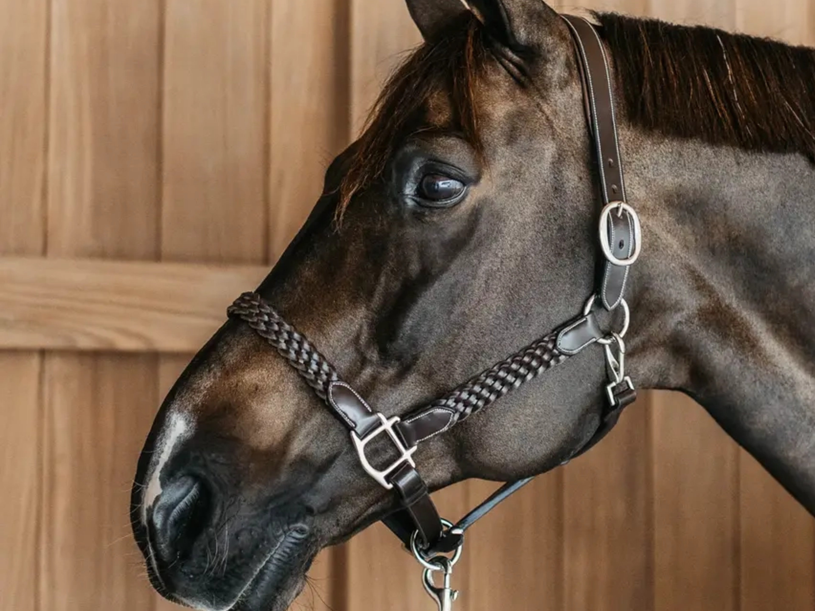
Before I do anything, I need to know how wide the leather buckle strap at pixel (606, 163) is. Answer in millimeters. Probably around 20 mm.
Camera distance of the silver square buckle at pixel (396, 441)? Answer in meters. Approximately 1.503 m.
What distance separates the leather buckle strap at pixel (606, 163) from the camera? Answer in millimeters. I'd estimate 1519 mm.
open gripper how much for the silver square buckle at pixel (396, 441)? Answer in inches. About 2.0 in across.
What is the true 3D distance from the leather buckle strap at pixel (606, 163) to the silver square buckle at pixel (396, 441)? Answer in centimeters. About 30.1 cm.
